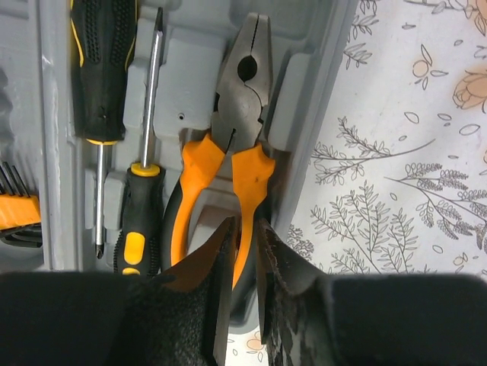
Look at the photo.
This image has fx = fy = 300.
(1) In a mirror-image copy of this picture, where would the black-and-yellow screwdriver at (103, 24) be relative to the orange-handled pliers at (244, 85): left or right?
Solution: Right.
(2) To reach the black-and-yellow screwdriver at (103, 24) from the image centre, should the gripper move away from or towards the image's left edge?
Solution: Towards.
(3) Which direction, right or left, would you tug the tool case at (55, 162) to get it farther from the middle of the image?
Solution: Left.
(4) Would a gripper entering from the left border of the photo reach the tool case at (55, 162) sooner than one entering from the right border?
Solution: Yes.
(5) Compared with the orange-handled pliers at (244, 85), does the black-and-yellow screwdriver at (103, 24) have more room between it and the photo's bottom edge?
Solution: Yes.
